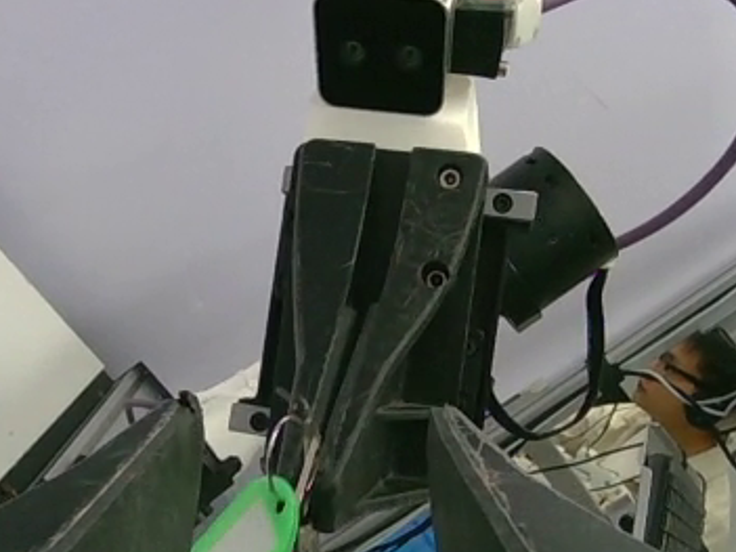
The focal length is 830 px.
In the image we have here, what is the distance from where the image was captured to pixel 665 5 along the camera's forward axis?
793 mm

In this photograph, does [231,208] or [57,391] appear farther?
[231,208]

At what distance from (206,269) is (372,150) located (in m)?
0.636

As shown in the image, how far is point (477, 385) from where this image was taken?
0.251m

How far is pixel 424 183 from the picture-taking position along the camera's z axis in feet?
0.784

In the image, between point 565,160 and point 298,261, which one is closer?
point 298,261

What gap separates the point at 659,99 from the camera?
31.93 inches

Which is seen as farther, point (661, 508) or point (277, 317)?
point (661, 508)

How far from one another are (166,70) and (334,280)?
0.652 meters

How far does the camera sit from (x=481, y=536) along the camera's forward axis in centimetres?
9.0

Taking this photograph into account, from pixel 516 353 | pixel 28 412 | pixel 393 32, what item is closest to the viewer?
pixel 393 32

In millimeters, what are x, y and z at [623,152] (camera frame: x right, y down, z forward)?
(250, -120, 823)

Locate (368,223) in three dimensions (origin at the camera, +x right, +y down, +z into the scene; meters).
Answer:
(0.000, -0.015, 0.244)

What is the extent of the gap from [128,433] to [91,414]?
0.670 meters

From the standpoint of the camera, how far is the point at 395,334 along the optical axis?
0.683 feet

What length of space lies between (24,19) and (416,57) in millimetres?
677

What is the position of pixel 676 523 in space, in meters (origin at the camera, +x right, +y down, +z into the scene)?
(0.286, 0.230, 0.762)

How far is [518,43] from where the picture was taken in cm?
27.4

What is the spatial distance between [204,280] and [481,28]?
2.100ft

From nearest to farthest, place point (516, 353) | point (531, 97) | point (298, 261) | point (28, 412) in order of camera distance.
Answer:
point (298, 261) → point (28, 412) → point (531, 97) → point (516, 353)

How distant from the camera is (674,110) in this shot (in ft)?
2.666

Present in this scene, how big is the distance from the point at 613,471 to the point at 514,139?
391mm

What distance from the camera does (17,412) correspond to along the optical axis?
65.7 cm
